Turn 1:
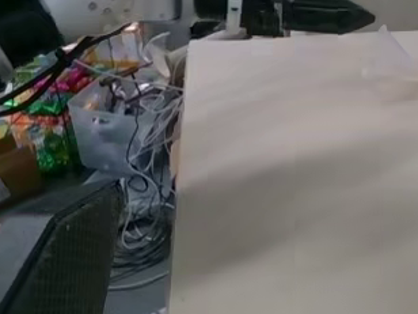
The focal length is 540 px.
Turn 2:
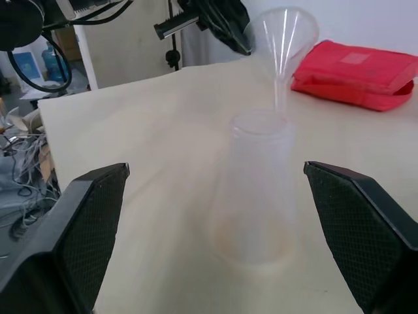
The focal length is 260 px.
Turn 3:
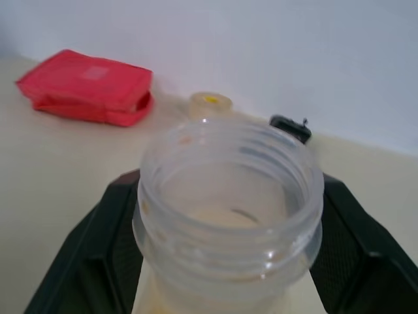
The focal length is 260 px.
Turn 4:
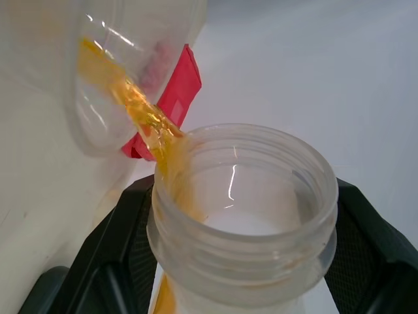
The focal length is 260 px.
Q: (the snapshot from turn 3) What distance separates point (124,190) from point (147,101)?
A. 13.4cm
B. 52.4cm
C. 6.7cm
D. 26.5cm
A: B
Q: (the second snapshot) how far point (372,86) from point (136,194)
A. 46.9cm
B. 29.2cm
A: A
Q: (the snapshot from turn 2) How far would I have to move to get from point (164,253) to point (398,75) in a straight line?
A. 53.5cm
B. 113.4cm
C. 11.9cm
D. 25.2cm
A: A
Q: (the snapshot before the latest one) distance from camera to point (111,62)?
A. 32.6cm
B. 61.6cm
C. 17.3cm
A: B
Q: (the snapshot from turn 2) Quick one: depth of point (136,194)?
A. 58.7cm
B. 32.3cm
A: B
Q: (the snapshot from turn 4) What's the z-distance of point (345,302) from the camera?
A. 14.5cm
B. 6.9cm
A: B
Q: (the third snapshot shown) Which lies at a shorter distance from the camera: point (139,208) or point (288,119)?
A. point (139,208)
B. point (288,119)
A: A
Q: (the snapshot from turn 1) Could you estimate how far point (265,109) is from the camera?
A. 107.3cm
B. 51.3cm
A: B
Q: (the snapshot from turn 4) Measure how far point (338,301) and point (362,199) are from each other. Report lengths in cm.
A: 2.9cm.
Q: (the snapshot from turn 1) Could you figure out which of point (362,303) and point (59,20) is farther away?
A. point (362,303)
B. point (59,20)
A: B
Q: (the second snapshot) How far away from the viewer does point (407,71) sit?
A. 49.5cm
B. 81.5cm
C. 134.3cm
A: A
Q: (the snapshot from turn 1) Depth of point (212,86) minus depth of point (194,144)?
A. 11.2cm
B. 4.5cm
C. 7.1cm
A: A
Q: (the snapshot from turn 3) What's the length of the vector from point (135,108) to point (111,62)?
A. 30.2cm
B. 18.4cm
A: B
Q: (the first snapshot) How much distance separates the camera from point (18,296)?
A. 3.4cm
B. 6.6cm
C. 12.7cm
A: B
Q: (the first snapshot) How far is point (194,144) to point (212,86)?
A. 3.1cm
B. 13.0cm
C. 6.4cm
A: B
